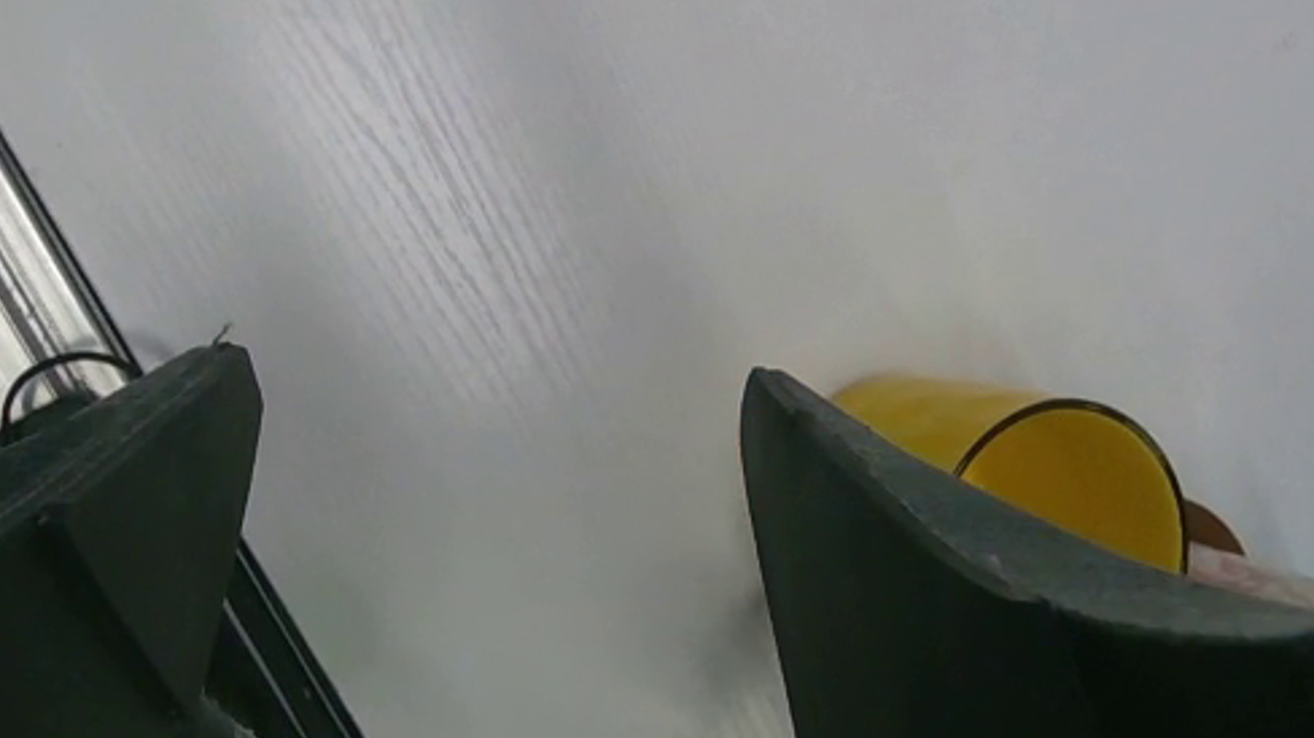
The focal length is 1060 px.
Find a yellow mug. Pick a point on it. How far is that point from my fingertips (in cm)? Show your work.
Where the fingertips would meet: at (498, 383), depth ≈ 15.0 cm
Yellow mug: at (1073, 461), depth ≈ 30.7 cm
Ahead = object depth - fingertip depth = 30.7 - 15.0 = 15.7 cm
Right of the fingertips ≈ 16.3 cm
Down from the fingertips ≈ 4.0 cm
Straight-line distance = √(ahead² + right² + down²) = √(15.7² + 16.3² + 4.0²) = 23.0 cm
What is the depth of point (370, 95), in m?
0.320
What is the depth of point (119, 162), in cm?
30.2
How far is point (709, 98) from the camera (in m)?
0.350
